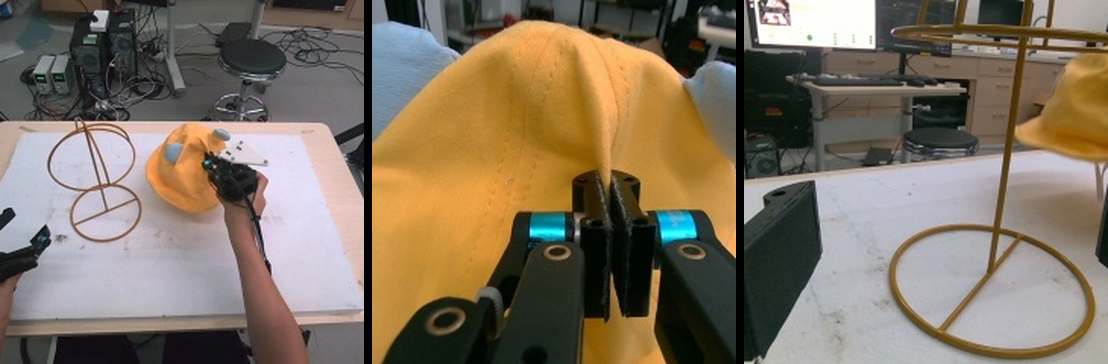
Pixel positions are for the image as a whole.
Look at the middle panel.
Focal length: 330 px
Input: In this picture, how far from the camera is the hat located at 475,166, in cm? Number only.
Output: 14.0
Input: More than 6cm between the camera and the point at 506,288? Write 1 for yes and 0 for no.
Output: 1
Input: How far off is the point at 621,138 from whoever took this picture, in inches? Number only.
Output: 5.7
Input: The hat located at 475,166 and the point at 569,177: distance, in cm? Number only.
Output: 4.0
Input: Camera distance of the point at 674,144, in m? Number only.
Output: 0.159
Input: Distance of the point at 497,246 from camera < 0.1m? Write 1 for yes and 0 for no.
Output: 0
